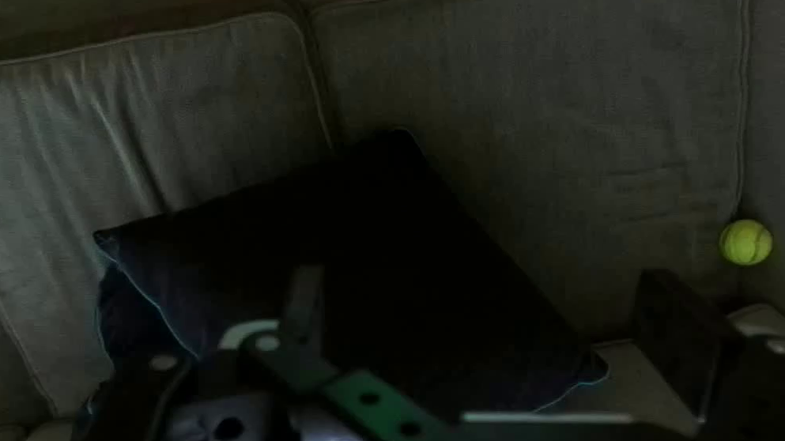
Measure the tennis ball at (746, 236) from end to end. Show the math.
True size ≈ 6.5 cm
Edges: (746, 219), (746, 266)
Apparent size = 266 - 219 = 47 px
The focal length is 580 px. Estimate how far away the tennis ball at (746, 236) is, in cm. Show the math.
Depth = focal length · true size / apparent size = 580 · 6.5 / 47 = 80.2 cm
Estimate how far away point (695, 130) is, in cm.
76.9
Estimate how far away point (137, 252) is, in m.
0.621
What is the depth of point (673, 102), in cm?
75.8
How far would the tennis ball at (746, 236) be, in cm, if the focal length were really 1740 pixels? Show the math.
Depth = focal length · true size / apparent size = 1740 · 6.5 / 47 = 240.6 cm
